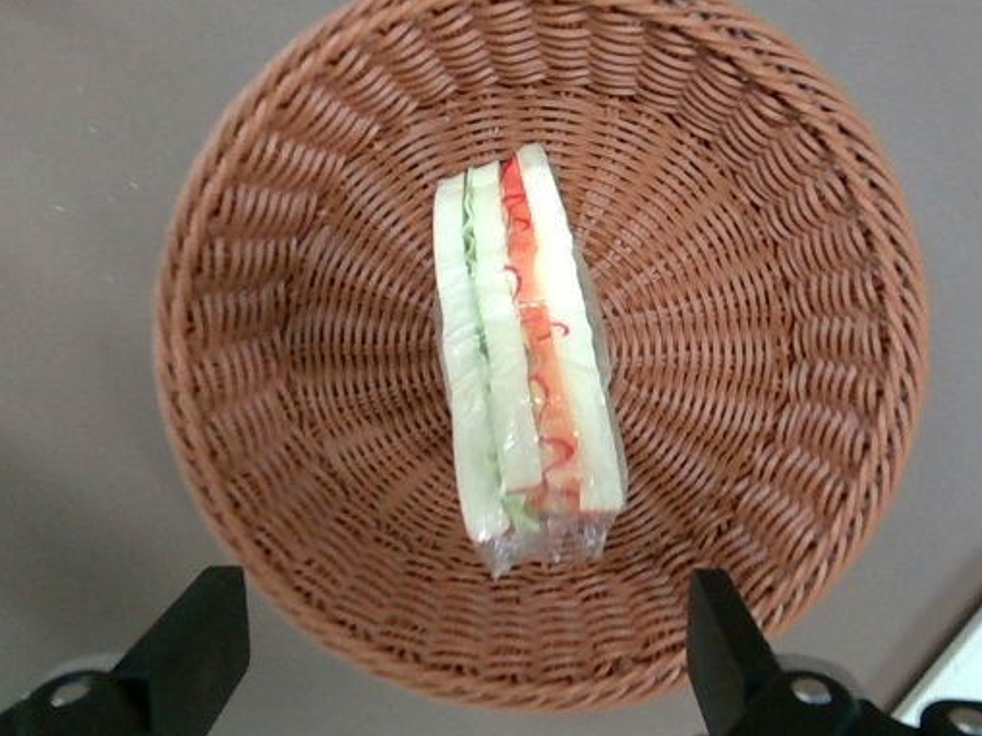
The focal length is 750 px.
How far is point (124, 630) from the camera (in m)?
0.366
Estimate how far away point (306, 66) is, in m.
0.267
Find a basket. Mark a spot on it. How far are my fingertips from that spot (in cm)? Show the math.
Where the fingertips would meet: pixel (473, 580), depth ≈ 16.3 cm
Basket: pixel (737, 254), depth ≈ 31.8 cm
Ahead = object depth − fingertip depth = 31.8 − 16.3 = 15.5 cm
Right of the fingertips ≈ 10.0 cm
Down from the fingertips ≈ -8.9 cm
Distance = √(ahead² + right² + down²) = √(15.5² + 10.0² + (-8.9)²) = 20.5 cm
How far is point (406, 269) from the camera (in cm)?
32.0
